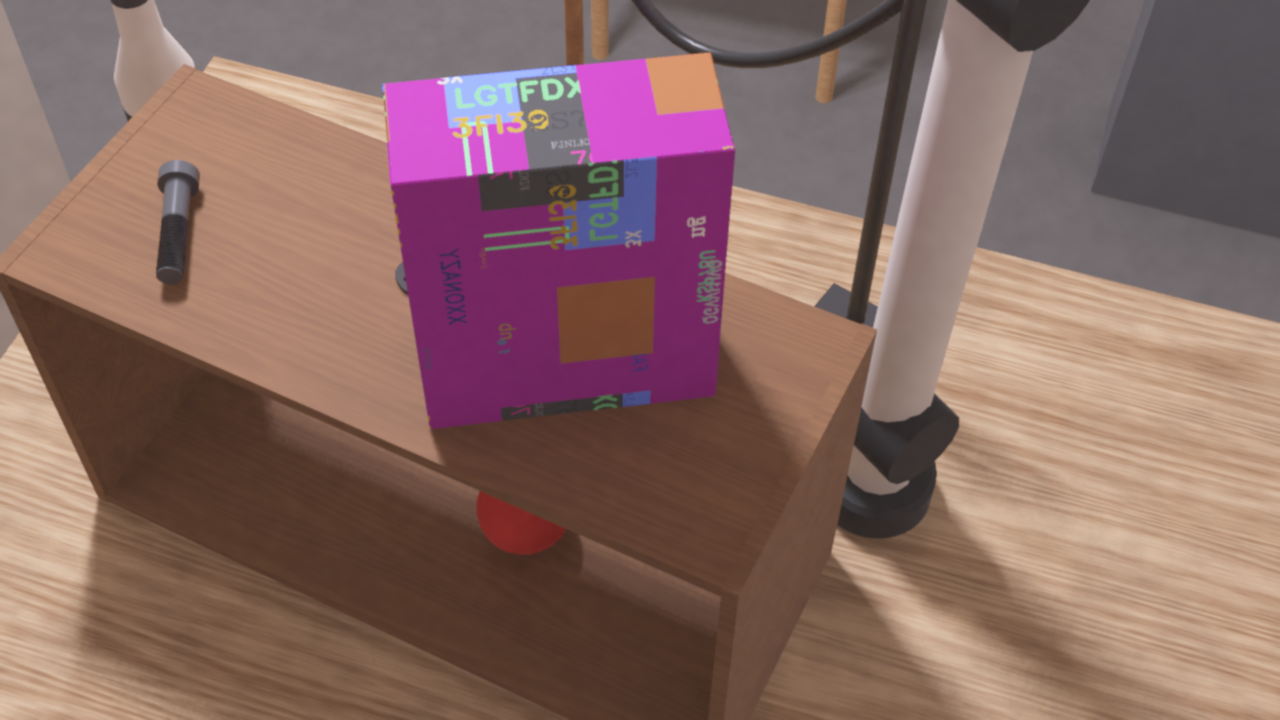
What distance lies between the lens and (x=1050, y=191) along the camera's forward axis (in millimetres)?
2593

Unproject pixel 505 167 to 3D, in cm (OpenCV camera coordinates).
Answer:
(-6.2, -8.9, 76.8)

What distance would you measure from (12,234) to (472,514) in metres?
0.72

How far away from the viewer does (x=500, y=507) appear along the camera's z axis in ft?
3.67

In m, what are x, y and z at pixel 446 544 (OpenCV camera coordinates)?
(-0.136, 0.129, 1.163)

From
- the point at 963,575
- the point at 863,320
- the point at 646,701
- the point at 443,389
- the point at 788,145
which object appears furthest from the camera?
the point at 788,145

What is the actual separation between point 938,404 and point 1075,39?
6.145 ft

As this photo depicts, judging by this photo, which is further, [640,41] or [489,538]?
[640,41]

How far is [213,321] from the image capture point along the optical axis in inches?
38.00

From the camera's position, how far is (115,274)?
3.233 ft

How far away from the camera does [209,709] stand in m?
1.10

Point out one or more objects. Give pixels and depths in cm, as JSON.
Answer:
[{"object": "box", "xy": [563, 235], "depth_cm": 80.7}]

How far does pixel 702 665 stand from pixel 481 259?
16.08 inches

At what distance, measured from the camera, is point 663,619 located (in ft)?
3.71

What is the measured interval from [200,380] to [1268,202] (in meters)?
1.80

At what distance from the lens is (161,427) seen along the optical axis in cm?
121.9

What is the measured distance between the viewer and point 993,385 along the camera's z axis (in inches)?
49.71

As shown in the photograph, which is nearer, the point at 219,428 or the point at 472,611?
the point at 472,611
